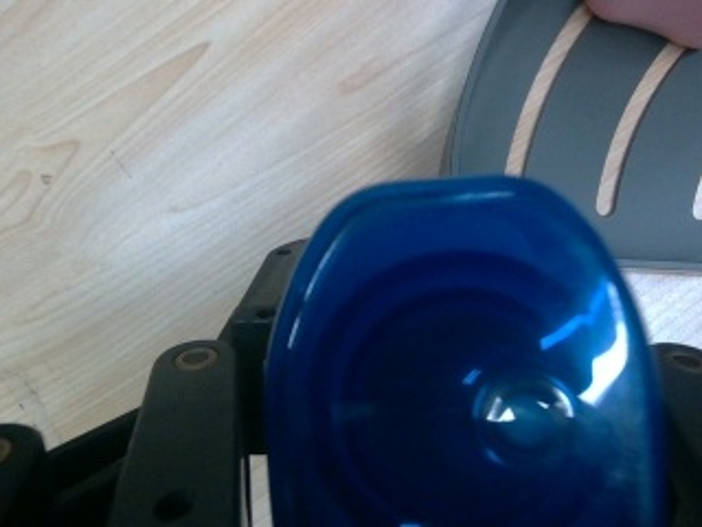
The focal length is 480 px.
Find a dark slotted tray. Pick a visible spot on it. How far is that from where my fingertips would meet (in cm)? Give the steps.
Where the fingertips would meet: at (409, 295), depth ≈ 11.4 cm
Dark slotted tray: at (672, 143), depth ≈ 20.1 cm
Forward = object depth - fingertip depth = 20.1 - 11.4 = 8.7 cm
Right of the fingertips ≈ 12.0 cm
Down from the fingertips ≈ -5.9 cm
Straight-line distance = √(forward² + right² + down²) = √(8.7² + 12.0² + (-5.9)²) = 16.0 cm
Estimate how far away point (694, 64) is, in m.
0.203
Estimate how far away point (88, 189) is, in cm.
20.8
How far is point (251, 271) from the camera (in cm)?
20.5
